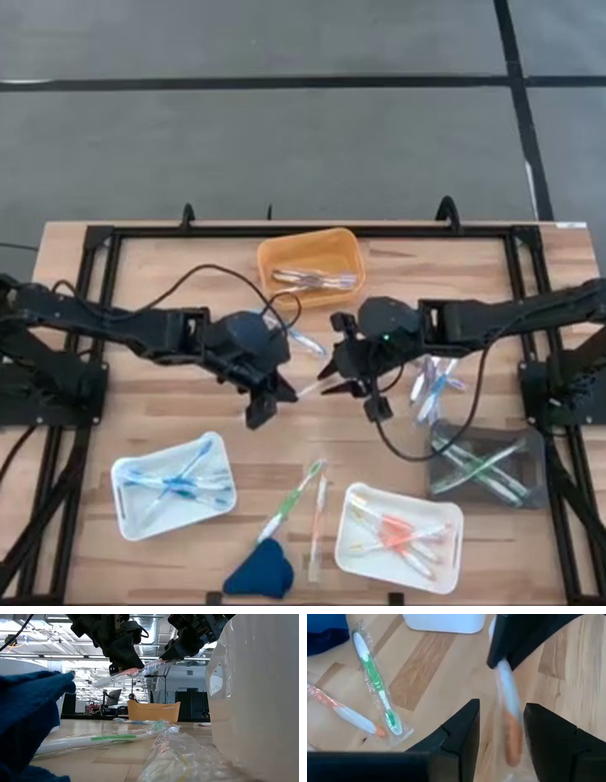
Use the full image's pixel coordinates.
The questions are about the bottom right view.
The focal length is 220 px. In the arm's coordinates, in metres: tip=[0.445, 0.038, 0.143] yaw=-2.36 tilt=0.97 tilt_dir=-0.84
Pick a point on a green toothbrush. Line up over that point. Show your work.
Green toothbrush: pixel (373, 680)
Going straight down, the gripper lands at: (481, 770)
Gap right in the picture ≈ -0.140 m
Gap up in the picture ≈ 0.104 m
Picture right, in the arm's axes = (cos(yaw), sin(yaw)) = (cos(-2.36), sin(-2.36)) = (-0.710, -0.704)
Picture up, in the arm's axes = (-sin(yaw), cos(yaw)) = (0.704, -0.710)
Move = gap right × picture right + gap up × picture up = -0.140 × (-0.710, -0.704) + 0.104 × (0.704, -0.710) = (0.173, 0.025) m
New position = tip + move = (0.445, 0.038) + (0.173, 0.025) = (0.618, 0.063) m
Distance to move = √(0.173² + 0.025²) = 0.175 m
Lined up before the move (within 0.02 m)? 0.175 ≥ 0.02, so no
